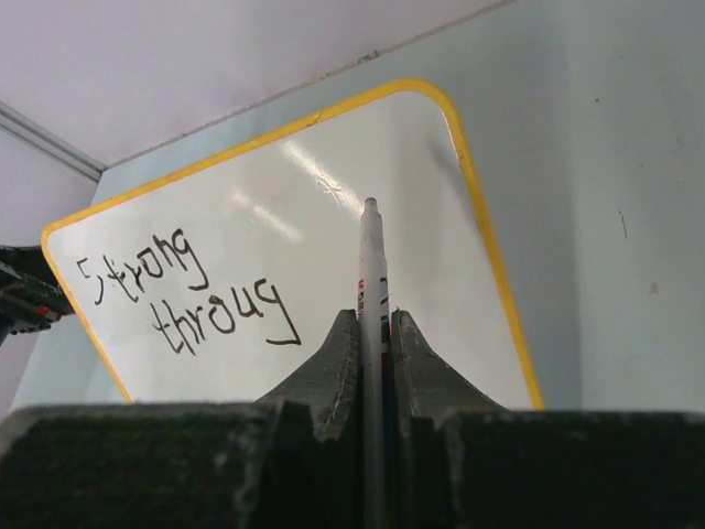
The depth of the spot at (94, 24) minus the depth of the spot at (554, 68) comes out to 20.5 centimeters.
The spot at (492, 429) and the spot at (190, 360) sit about 36.2 centimeters from each other.
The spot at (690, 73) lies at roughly 37.9 centimeters from the camera.
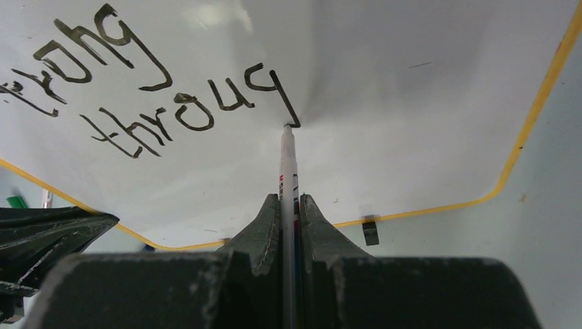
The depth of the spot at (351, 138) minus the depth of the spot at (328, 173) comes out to -3.2 centimeters.
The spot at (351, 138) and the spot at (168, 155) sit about 12.5 centimeters from each other.
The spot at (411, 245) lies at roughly 30.2 centimeters from the camera.
